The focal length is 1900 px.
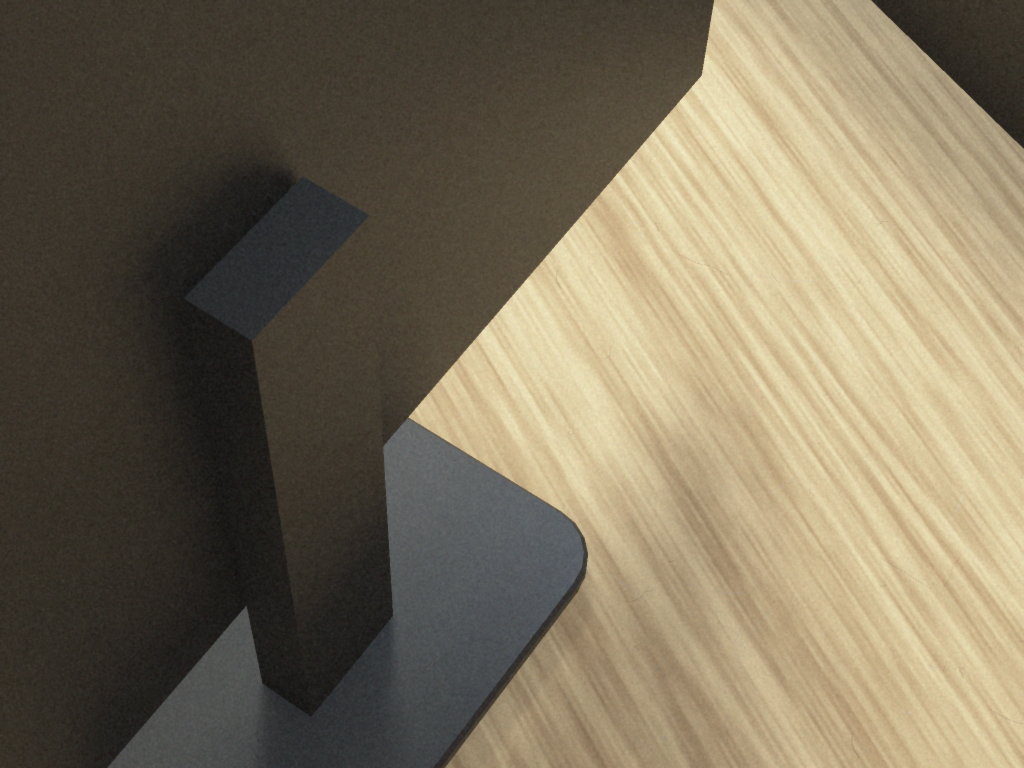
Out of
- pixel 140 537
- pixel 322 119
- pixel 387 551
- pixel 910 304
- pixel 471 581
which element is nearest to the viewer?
pixel 322 119

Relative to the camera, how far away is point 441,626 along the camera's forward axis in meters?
0.785

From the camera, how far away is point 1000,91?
3.085ft

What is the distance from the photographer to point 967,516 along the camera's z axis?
0.832 meters

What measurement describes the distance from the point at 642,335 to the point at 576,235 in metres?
0.064

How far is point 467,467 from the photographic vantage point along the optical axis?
0.827 m

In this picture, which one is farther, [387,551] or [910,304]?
[910,304]

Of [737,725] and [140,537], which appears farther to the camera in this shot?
[737,725]

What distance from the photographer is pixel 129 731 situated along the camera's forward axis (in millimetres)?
678

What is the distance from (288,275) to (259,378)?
1.24 inches

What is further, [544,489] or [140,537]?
[544,489]

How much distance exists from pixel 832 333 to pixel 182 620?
1.172 ft

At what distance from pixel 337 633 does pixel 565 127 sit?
0.710ft

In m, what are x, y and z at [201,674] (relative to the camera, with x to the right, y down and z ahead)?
(-0.126, 0.118, 0.771)

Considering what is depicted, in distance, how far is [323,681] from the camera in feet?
2.467

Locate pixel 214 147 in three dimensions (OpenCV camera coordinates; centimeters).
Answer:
(-8.1, -6.4, 51.6)

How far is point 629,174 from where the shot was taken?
930 mm

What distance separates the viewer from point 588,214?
0.916 meters

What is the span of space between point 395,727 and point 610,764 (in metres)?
0.088

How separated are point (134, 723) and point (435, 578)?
0.531 ft

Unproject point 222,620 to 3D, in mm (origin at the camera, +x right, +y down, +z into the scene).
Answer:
(-107, 87, 700)

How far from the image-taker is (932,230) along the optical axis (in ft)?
3.007

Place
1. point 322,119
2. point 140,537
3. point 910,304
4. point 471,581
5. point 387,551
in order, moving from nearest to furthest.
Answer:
1. point 322,119
2. point 140,537
3. point 387,551
4. point 471,581
5. point 910,304
